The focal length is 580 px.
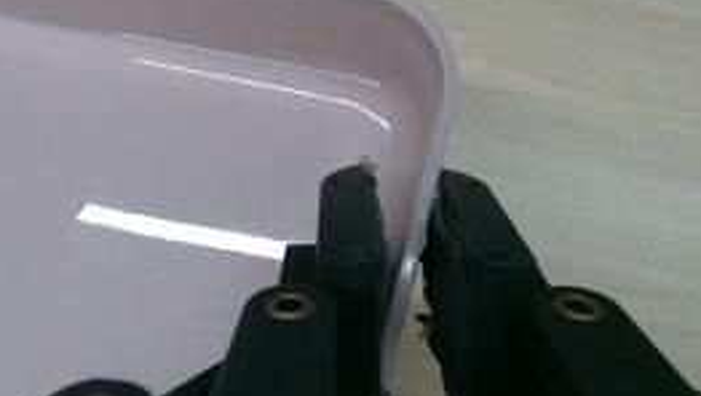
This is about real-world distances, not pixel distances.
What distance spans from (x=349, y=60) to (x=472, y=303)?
10.2 centimetres

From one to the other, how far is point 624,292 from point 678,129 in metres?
0.063

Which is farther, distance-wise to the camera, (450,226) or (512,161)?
(512,161)

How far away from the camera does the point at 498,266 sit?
76mm

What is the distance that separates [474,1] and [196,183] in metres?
0.134

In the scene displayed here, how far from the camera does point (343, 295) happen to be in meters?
0.078

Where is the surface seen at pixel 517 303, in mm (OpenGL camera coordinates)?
(22, -14, -77)

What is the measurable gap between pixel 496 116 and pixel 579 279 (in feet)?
0.211

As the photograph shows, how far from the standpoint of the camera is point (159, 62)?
0.180 m

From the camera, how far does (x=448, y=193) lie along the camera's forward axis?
9.5cm

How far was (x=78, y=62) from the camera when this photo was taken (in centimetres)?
18.4

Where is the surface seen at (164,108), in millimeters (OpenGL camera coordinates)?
(-57, 28, -177)

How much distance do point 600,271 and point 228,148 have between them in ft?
0.415

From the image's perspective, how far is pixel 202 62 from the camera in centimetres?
17.8

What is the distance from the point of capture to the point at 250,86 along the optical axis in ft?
0.576

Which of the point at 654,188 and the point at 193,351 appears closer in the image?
the point at 193,351

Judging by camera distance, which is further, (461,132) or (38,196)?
(461,132)

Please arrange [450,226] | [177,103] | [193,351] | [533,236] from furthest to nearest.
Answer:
[533,236] > [177,103] > [193,351] > [450,226]

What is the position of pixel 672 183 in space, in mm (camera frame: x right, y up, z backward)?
(111, 5, -200)

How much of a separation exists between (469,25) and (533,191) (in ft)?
0.235

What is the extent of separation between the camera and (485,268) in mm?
76

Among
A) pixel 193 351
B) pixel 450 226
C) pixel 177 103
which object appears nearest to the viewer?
pixel 450 226

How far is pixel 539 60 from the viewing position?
0.219m
